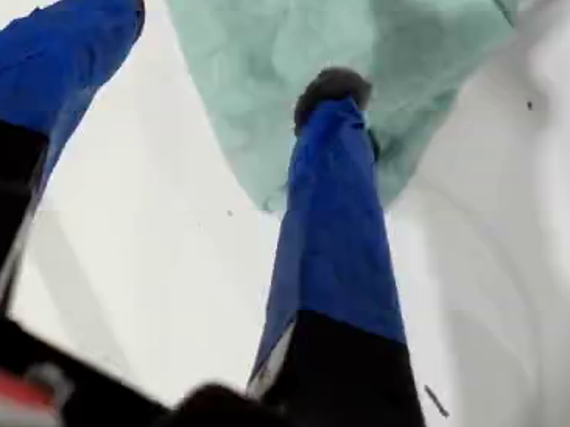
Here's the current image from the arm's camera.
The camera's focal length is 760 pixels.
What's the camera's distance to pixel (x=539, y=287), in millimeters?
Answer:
362
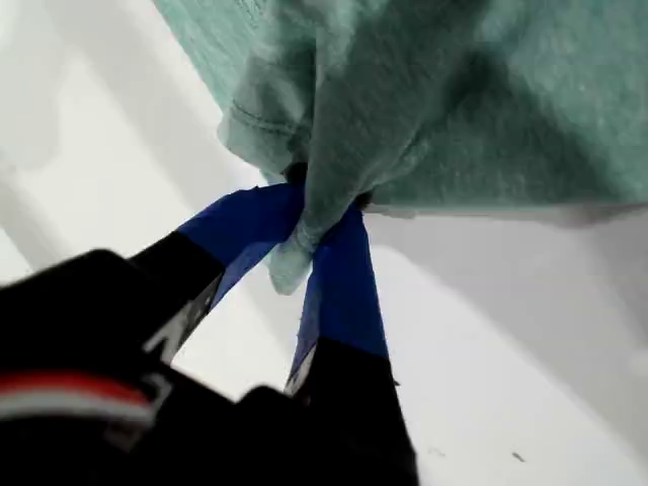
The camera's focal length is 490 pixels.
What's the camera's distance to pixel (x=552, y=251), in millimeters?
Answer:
139
